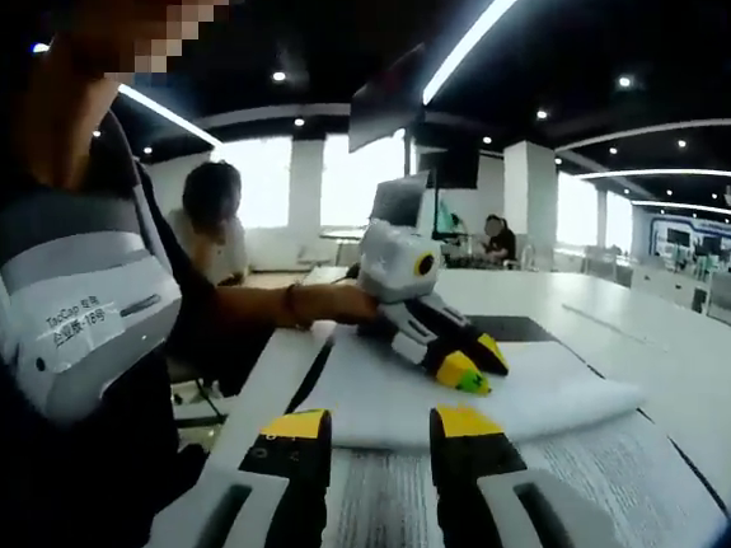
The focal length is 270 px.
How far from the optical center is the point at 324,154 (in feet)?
14.866

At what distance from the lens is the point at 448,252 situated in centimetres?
230.1

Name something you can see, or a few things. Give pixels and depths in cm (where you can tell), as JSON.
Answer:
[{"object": "white page", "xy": [529, 403], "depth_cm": 18.4}, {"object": "printed page", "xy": [605, 467]}]

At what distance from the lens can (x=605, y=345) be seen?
0.274 meters

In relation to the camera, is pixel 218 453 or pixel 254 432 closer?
pixel 218 453

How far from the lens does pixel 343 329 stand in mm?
362

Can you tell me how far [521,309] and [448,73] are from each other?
2784 mm

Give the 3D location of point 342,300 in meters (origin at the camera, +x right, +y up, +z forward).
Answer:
(-0.027, -0.031, 0.316)

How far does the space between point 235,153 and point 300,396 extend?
17.759 feet

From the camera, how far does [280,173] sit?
453.4 centimetres

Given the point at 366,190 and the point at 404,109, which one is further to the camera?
the point at 366,190

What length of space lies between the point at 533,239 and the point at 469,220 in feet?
4.168

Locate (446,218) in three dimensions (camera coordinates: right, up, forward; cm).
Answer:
(65.2, 45.7, 207.7)

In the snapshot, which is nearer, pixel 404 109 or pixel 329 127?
pixel 404 109

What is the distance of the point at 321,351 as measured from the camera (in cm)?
30.6

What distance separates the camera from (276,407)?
0.198m

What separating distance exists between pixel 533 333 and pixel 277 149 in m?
5.112

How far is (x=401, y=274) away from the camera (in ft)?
0.881
